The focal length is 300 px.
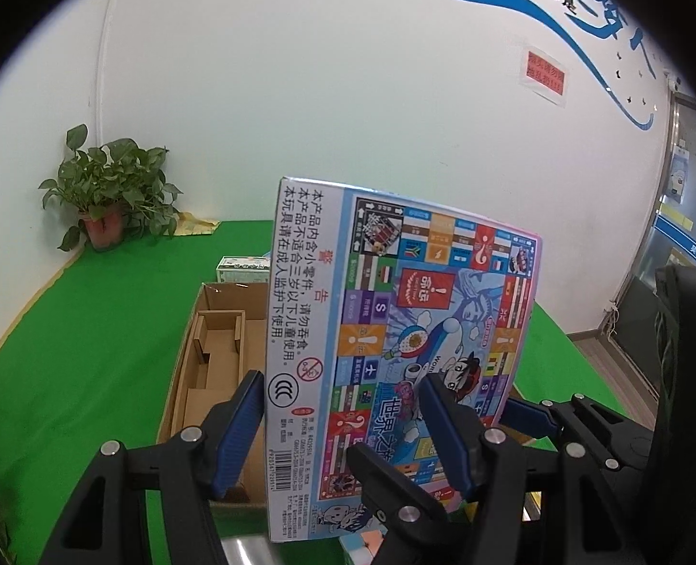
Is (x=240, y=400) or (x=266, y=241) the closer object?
(x=240, y=400)

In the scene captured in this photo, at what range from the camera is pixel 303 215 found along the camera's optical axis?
103 millimetres

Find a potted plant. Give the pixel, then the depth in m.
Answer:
[110,195], 0.576 m

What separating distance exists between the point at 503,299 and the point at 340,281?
9.1cm

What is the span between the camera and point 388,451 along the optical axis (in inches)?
5.23

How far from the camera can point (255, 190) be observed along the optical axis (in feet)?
2.88

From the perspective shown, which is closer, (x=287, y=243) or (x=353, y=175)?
(x=287, y=243)

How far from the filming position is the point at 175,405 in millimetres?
272

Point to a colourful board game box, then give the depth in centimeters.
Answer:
(389,330), 12.2 centimeters

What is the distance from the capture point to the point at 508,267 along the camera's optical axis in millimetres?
140

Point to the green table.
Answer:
(90, 350)

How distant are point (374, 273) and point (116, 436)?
0.41 metres

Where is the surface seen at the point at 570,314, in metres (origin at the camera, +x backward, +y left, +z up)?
(-1.396, -1.345, -0.176)

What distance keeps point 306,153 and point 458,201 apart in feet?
1.79

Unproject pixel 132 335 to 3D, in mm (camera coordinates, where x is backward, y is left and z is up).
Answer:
(-428, 395, -93)

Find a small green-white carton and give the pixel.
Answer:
(242, 270)

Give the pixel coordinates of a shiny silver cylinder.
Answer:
[245,560]

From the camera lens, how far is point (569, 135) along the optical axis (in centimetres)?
83.1

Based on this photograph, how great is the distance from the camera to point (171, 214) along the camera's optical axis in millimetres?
813

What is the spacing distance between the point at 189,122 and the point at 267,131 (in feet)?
0.83

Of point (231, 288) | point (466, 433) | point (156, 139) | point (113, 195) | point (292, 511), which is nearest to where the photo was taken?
point (466, 433)

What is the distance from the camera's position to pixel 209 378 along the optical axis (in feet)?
1.12

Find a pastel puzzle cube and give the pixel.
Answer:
(364, 547)
